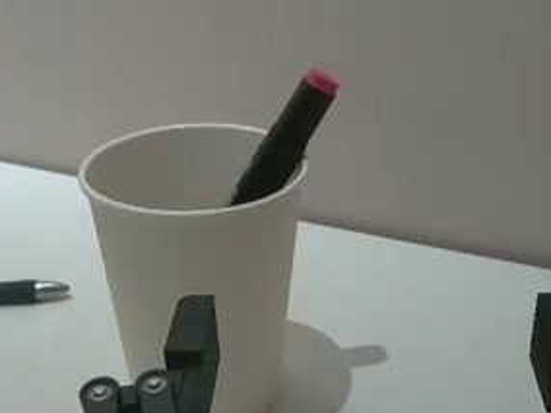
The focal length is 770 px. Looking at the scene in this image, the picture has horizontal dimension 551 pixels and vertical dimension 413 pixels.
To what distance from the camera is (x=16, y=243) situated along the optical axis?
1.548ft

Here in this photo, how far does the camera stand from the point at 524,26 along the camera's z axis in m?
0.389

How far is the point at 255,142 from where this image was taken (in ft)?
1.057

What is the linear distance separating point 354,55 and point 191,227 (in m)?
0.214

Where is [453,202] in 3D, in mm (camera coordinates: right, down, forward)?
(107, -3, 453)

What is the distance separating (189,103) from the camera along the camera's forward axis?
0.501m

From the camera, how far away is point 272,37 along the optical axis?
453 millimetres

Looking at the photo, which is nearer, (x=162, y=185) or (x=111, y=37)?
(x=162, y=185)

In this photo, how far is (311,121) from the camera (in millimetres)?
290

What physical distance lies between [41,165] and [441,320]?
33.3 cm

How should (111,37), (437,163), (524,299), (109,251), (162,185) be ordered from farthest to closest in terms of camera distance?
1. (111,37)
2. (437,163)
3. (524,299)
4. (162,185)
5. (109,251)

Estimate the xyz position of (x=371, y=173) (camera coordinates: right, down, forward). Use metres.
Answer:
(0.060, -0.021, 0.468)

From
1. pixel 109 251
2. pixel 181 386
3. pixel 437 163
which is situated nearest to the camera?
pixel 181 386

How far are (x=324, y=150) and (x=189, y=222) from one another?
0.228 meters

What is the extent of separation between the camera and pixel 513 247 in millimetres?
450

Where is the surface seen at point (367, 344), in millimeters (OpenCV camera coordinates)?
(46, 67, 379)

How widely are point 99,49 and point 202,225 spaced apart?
290mm

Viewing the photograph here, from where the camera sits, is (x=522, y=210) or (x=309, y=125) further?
(x=522, y=210)

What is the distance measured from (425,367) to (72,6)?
12.79 inches

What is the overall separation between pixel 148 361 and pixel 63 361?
3.44 inches

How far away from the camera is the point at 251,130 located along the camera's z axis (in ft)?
1.057

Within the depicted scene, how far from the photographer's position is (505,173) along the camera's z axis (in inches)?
16.97
